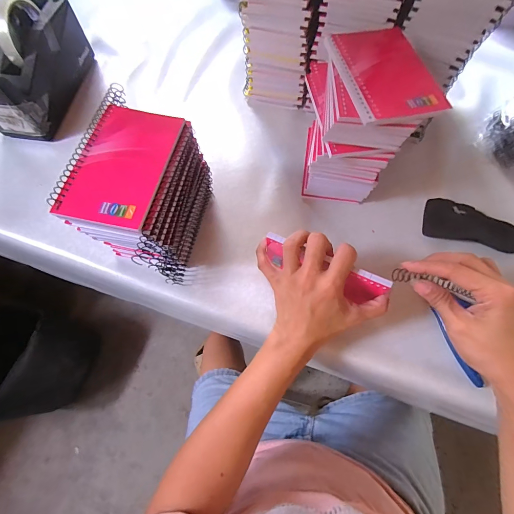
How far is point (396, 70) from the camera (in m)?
0.304
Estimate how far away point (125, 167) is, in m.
0.277
